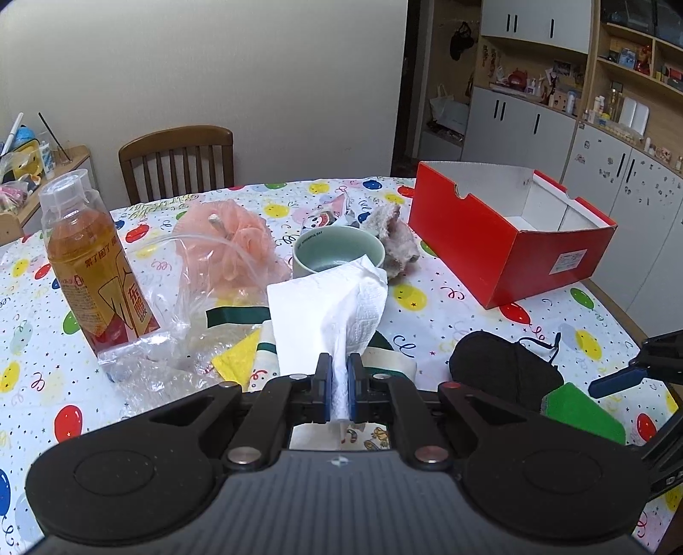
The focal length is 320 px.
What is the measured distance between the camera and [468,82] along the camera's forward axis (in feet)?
7.81

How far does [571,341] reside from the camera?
31.7cm

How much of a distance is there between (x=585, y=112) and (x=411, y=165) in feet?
6.26

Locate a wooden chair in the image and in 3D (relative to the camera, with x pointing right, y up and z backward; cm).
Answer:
(178, 137), at (-58.0, 53.1, -96.6)

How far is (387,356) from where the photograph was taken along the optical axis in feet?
0.79

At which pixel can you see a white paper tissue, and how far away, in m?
(325, 306), 0.186 m

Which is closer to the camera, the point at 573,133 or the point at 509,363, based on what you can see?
the point at 509,363

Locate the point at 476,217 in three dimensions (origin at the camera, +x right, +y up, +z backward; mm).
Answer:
(161, 78, -344)

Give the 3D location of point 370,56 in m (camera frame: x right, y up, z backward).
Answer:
(0.130, 0.930, -1.063)

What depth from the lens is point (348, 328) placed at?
0.17 m

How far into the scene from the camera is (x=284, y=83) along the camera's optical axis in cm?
103.3

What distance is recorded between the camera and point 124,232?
44.7 centimetres

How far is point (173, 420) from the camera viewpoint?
7.4cm

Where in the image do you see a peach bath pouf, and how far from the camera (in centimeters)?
(233, 239), 31.2 centimeters

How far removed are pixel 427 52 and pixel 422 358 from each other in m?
3.17

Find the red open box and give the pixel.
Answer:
(512, 226)

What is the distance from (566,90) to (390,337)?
2.40 meters

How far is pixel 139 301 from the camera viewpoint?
0.793 ft

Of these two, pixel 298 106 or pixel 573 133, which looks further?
pixel 573 133

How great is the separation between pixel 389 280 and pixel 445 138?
9.122ft

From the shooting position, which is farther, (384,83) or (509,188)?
(384,83)
